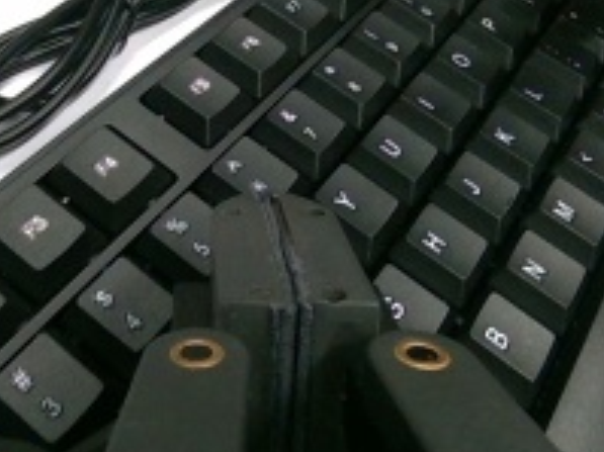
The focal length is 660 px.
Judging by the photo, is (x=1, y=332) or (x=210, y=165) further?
(x=210, y=165)

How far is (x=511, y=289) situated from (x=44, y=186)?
0.308 feet

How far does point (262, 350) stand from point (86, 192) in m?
0.061

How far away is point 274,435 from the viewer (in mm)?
80

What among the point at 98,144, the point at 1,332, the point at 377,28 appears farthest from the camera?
the point at 377,28

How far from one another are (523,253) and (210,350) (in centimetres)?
9.2

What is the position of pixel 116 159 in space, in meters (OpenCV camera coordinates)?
(-0.036, -0.013, 0.124)

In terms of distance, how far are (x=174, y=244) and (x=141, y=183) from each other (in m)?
0.014

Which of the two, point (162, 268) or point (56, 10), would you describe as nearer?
point (162, 268)

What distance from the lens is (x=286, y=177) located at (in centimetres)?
13.4

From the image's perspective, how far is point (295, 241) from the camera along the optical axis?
8.8cm

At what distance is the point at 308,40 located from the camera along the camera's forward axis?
0.521 ft

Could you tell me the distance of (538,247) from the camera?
144 mm

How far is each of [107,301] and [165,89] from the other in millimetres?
50

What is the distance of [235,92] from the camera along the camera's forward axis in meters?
0.141

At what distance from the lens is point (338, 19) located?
0.551 ft

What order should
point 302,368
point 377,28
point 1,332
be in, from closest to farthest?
point 302,368 → point 1,332 → point 377,28

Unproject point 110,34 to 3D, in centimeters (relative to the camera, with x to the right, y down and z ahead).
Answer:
(-4.8, -4.8, 15.8)

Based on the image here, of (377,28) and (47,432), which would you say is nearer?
(47,432)

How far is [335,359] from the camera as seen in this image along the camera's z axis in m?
0.077

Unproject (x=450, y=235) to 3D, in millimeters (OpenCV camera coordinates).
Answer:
(29, 2, 139)

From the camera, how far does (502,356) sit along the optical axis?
128mm

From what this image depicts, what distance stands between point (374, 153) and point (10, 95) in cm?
8.7
